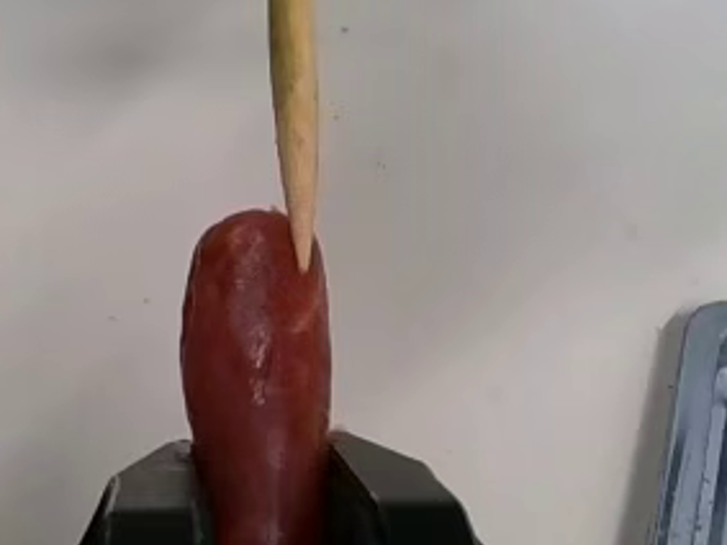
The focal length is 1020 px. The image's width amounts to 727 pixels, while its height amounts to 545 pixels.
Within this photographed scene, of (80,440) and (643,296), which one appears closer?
(80,440)

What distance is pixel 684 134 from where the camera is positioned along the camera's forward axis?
10.79 inches

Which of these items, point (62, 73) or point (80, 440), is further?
point (62, 73)

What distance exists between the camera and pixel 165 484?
0.267 feet

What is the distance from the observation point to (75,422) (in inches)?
7.25

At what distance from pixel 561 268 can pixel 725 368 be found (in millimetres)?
40

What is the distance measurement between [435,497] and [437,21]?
212 mm

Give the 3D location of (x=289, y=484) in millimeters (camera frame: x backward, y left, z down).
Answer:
(-84, 6, 18)

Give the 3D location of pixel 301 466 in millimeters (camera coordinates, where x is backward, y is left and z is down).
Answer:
(-85, 5, 16)

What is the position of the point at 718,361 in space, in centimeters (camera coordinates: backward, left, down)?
(-22.2, -7.3, 1.9)

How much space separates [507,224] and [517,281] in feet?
0.052

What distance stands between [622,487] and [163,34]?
14.7 centimetres

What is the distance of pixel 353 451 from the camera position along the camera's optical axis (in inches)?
3.54

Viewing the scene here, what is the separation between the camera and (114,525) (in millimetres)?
72

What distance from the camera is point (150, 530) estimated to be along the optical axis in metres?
0.072

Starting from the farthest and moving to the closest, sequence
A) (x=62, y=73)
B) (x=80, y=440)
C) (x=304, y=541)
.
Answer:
(x=62, y=73) → (x=80, y=440) → (x=304, y=541)

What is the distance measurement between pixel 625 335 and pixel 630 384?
0.013 meters

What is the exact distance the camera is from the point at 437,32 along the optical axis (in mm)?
273

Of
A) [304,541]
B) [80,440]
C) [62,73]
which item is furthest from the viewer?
[62,73]

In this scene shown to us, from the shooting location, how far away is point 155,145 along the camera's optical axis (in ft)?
0.743

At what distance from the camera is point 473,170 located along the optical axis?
24.8 cm

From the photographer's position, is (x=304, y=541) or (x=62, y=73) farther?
(x=62, y=73)
